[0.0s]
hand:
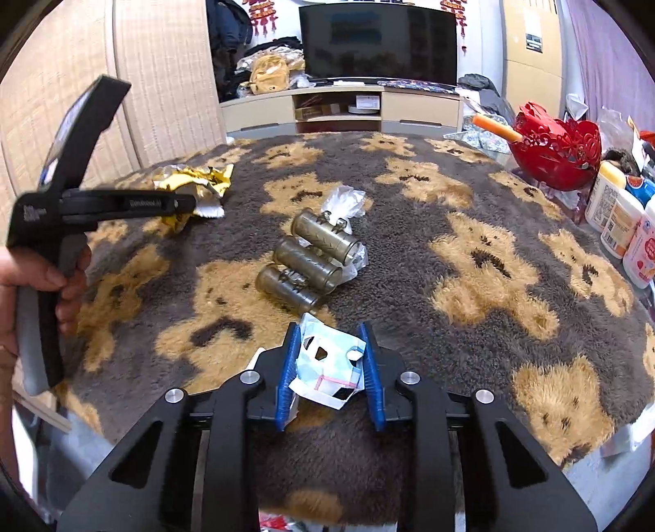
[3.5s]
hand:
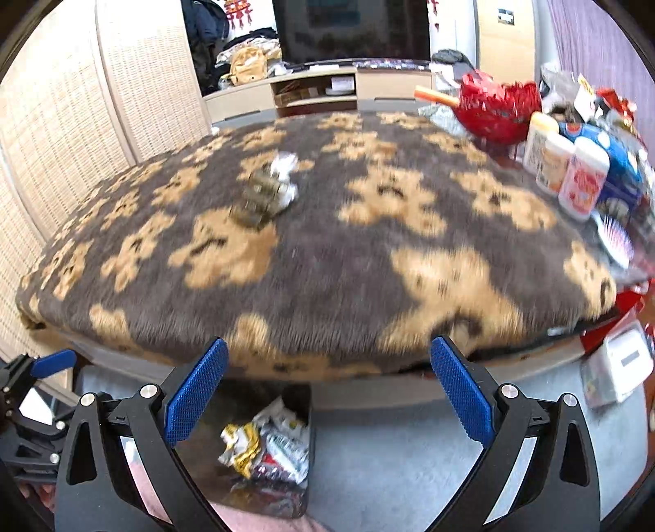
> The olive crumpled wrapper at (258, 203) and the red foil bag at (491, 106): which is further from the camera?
The red foil bag.
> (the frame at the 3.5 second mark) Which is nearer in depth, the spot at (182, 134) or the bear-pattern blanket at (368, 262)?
The bear-pattern blanket at (368, 262).
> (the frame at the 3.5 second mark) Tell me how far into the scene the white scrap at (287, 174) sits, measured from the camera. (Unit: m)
0.246m.
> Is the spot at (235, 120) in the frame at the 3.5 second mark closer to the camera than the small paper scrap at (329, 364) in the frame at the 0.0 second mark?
No.
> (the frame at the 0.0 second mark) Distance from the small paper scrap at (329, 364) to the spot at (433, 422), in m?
0.050m.
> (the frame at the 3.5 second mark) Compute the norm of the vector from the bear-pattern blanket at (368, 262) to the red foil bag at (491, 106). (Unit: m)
0.396m.
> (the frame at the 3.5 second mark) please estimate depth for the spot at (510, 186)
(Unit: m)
0.239m.
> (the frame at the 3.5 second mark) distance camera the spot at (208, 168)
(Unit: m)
0.368m.
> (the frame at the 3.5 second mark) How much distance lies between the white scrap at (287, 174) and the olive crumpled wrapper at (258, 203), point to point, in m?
0.048m.
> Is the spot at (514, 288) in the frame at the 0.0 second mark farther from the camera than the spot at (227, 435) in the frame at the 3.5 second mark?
No.
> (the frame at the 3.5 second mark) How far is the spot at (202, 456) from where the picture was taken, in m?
0.319m.
